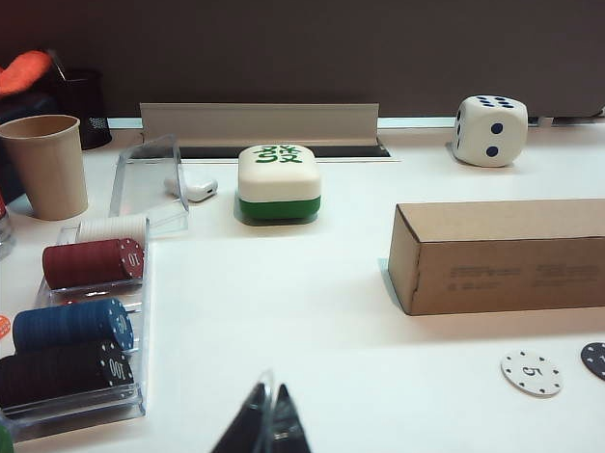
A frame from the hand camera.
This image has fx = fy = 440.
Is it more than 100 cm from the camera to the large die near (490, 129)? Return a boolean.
false
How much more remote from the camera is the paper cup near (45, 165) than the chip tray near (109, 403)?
Just about 18.1 cm.
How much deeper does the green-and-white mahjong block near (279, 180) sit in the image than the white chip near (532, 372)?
The gap is 14.3 cm.
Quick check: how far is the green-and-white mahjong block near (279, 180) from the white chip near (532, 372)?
Close to 26.9 cm.
